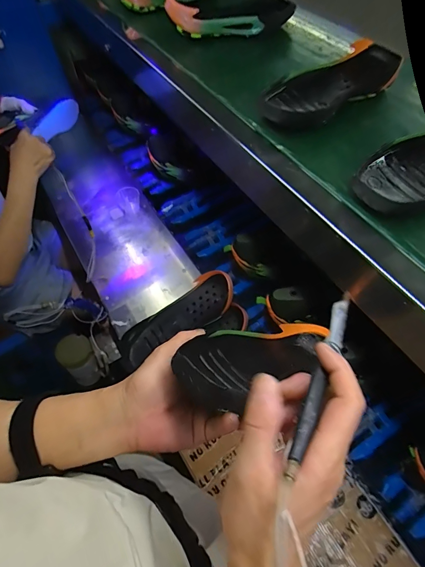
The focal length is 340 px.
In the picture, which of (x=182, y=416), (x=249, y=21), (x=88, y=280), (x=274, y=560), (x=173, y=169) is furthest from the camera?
(x=173, y=169)

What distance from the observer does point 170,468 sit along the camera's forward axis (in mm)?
583

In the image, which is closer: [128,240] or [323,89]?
[323,89]

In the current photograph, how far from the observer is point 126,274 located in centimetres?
83.0

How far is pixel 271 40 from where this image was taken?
0.59 metres

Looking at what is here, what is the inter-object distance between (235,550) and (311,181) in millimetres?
380

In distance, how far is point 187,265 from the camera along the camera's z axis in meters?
0.83

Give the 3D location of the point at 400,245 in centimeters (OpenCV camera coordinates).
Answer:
(20.0, -4.1, 36.3)

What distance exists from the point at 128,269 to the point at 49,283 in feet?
0.82

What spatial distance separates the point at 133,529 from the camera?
271 mm

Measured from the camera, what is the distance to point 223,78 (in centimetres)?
62.7

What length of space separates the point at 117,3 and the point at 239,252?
0.57 m

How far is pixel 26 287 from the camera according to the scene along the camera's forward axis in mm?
890

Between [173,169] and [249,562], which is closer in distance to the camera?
[249,562]

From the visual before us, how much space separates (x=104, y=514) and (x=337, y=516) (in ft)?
1.44

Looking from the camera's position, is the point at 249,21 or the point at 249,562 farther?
the point at 249,21

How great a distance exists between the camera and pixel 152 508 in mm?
304

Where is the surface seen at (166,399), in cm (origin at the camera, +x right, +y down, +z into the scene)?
(-4.4, 11.0, 32.2)

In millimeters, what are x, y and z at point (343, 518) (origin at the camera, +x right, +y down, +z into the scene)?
(206, 369, 533)

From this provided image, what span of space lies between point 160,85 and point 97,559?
0.98m

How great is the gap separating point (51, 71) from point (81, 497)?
1.28 m

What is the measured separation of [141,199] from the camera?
91.4 cm

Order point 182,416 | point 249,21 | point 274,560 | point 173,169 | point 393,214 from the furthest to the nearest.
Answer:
point 173,169 > point 249,21 > point 393,214 > point 182,416 > point 274,560
